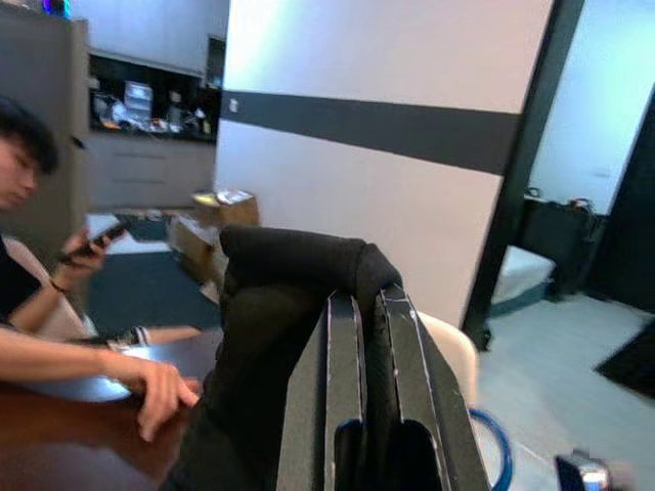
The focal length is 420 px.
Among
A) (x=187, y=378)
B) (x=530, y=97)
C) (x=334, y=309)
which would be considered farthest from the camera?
(x=530, y=97)

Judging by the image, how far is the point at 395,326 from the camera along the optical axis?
0.081 meters

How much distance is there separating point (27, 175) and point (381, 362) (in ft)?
3.058

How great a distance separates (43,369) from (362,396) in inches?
24.35

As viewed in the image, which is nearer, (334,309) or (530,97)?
(334,309)

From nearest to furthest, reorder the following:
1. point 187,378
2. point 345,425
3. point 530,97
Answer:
point 345,425, point 187,378, point 530,97

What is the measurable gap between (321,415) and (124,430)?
561 mm

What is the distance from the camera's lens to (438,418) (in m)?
0.063

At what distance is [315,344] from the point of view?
7.8cm

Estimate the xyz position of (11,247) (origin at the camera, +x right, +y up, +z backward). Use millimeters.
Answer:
(-686, -4, -882)

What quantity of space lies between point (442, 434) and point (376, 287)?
4.1 centimetres

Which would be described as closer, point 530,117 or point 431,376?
point 431,376

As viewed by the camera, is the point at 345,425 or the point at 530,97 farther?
the point at 530,97

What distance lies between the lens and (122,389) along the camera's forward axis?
0.589 m

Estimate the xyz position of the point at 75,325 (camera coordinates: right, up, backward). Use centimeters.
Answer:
(-56.0, -17.6, -89.9)

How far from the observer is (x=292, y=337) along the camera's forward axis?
0.361ft

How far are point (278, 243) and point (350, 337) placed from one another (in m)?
0.045

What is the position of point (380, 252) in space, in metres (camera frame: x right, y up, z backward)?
(0.013, -0.002, -0.109)

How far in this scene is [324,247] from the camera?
0.109 m

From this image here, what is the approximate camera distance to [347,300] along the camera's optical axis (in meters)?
0.092

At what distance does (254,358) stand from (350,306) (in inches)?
1.50

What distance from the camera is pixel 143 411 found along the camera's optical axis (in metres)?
0.518

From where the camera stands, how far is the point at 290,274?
0.114 metres
